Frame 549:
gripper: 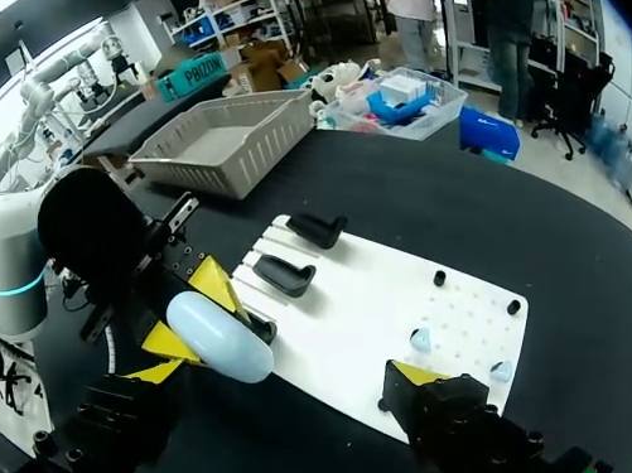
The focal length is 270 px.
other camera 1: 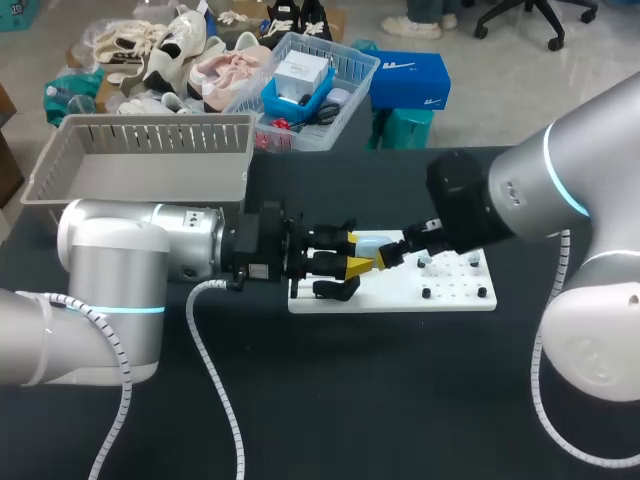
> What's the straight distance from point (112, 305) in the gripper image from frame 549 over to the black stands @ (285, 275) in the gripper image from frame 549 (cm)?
The distance is about 14.7 cm.
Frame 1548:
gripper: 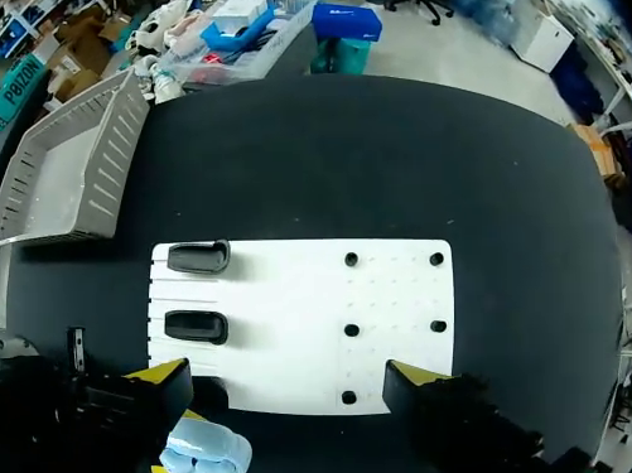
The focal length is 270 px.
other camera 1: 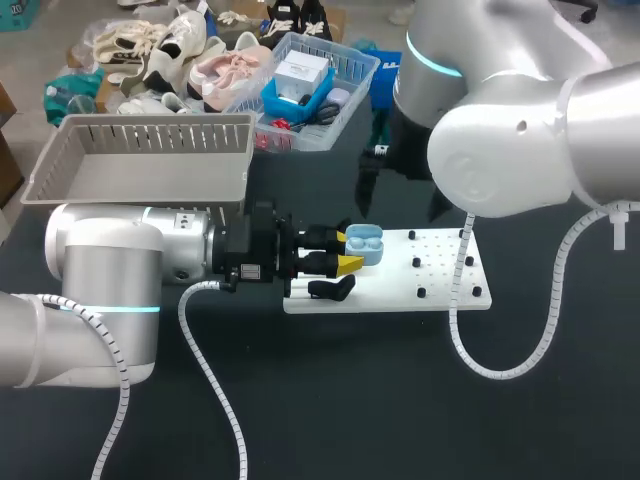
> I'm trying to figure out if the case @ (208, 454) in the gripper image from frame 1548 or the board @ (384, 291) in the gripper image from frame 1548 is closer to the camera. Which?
It's the case.
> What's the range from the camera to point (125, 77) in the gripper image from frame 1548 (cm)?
25.3 cm.
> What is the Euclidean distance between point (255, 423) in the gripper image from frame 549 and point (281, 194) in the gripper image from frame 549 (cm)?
Close to 28.6 cm.
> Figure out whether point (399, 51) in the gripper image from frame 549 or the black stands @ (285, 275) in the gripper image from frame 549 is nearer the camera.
The closer one is the black stands @ (285, 275) in the gripper image from frame 549.
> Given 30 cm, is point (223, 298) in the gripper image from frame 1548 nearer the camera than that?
yes
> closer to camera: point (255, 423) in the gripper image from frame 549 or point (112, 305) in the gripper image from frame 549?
point (112, 305) in the gripper image from frame 549
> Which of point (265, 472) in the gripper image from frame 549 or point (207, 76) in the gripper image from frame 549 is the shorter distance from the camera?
Point (265, 472) in the gripper image from frame 549 is nearer.
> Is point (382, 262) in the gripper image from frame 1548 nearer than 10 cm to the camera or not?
no
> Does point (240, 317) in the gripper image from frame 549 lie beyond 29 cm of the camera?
no
